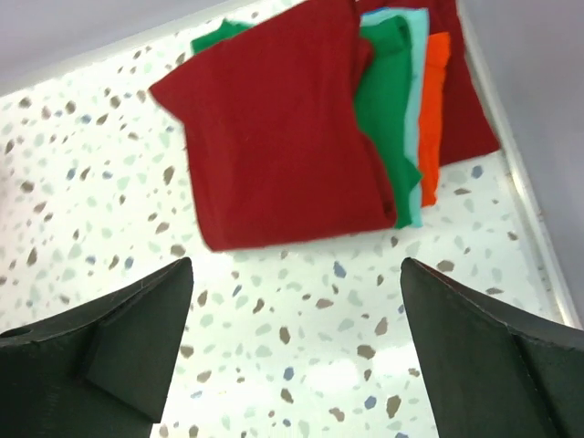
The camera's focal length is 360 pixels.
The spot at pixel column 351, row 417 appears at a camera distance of 16.3 inches.
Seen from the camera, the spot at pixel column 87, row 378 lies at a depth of 3.0 inches.
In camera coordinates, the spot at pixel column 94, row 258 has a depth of 19.0 inches.
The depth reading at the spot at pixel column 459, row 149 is 16.4 inches.
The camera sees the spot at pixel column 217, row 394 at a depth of 17.3 inches.
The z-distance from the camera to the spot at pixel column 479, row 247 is 16.3 inches.
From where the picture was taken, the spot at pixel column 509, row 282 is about 16.0 inches away.
